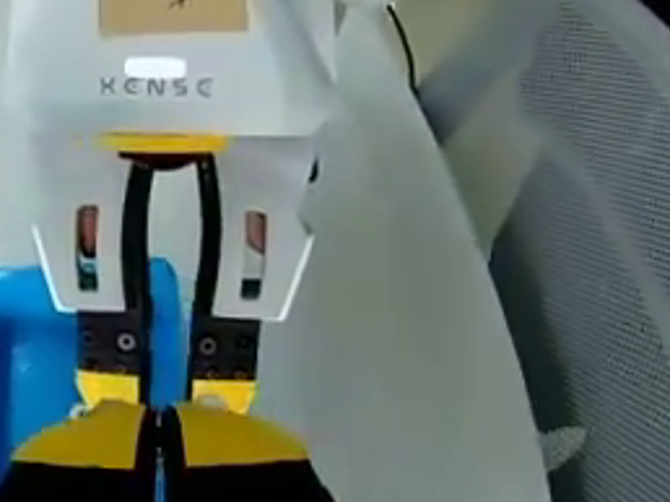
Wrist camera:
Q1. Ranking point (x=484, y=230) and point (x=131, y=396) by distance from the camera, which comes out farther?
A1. point (x=484, y=230)

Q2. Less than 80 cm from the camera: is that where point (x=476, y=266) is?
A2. Yes.

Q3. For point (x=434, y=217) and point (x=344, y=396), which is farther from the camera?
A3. point (x=434, y=217)

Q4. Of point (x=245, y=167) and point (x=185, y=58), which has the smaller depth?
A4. point (x=185, y=58)

